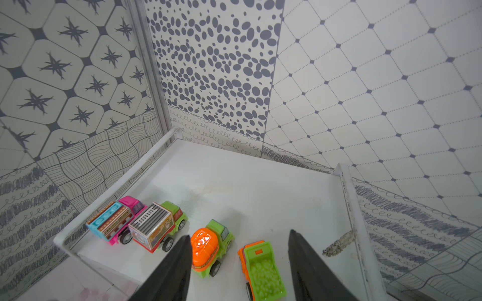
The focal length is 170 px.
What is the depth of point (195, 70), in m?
0.460
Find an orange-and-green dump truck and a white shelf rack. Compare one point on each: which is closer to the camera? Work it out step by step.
Orange-and-green dump truck: at (260, 268), depth: about 14.5 cm
White shelf rack: at (248, 187), depth: about 24.1 cm
Comparison: 14.5 < 24.1
Closer: orange-and-green dump truck
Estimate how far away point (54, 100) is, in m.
0.377
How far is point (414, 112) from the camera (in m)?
0.266
